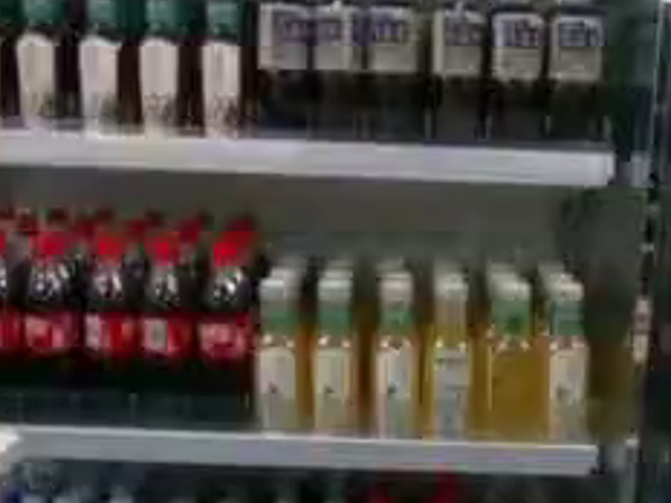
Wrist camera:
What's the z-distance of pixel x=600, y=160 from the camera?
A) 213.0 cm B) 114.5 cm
B
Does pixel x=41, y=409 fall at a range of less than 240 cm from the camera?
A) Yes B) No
A
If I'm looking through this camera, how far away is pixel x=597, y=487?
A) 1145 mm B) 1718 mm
A
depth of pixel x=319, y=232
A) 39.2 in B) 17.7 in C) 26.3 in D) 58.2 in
D
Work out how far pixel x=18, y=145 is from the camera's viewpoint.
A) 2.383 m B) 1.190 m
B
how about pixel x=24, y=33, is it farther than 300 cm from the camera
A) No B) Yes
A
